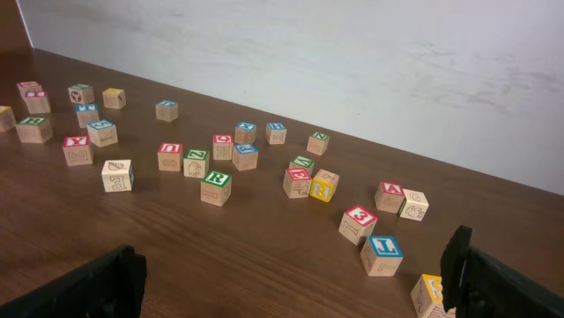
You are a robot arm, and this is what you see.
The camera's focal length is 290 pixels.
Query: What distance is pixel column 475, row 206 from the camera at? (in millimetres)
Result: approx. 457 mm
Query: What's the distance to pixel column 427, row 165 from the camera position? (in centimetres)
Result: approx. 56 cm
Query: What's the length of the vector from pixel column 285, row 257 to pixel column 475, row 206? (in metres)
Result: approx. 0.34 m
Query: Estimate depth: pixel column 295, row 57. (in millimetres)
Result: approx. 597 mm
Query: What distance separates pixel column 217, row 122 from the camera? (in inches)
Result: approx. 23 in
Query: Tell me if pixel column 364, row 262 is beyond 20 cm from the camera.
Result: yes
